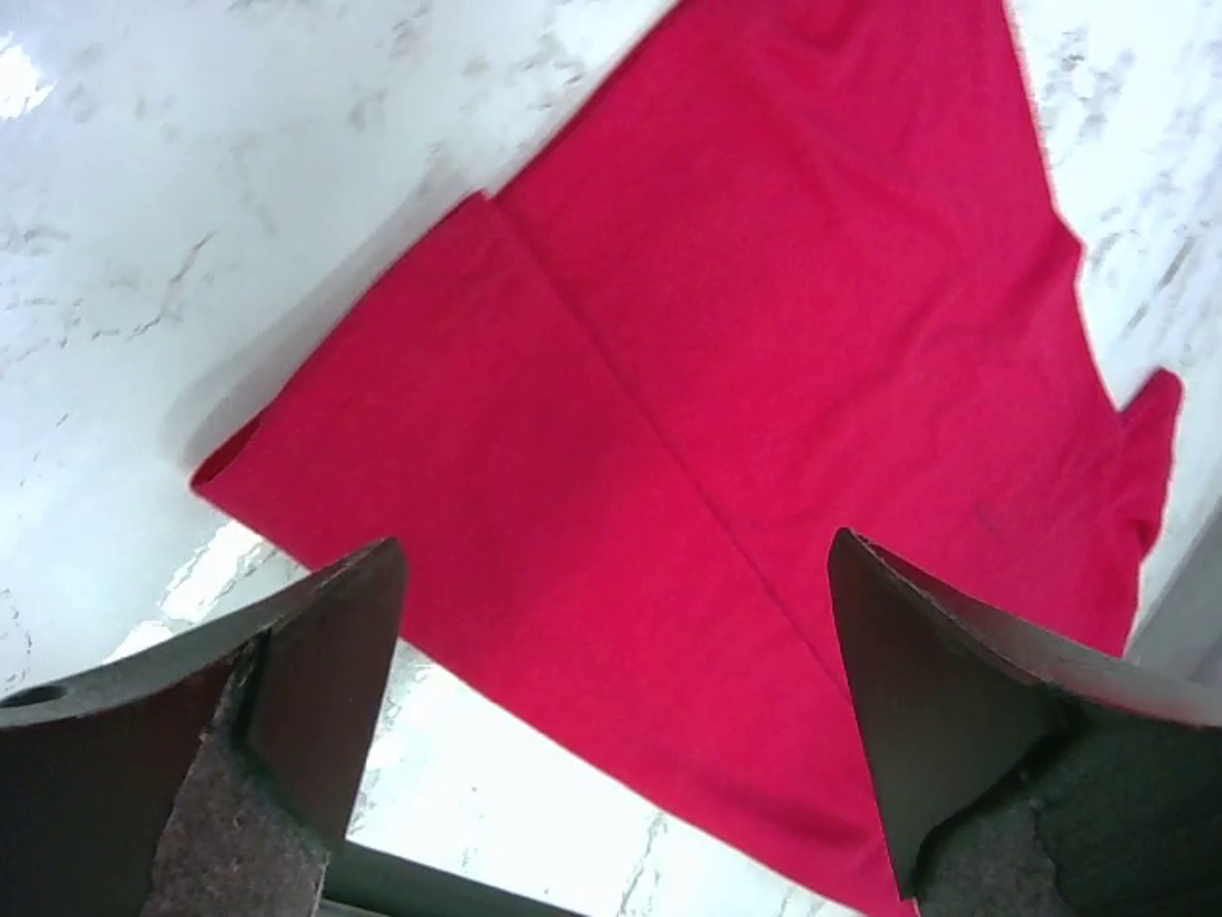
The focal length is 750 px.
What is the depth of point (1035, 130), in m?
0.334
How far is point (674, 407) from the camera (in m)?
0.270
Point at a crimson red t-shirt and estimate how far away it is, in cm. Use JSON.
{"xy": [760, 316], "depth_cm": 28.0}
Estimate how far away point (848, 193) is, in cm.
28.3
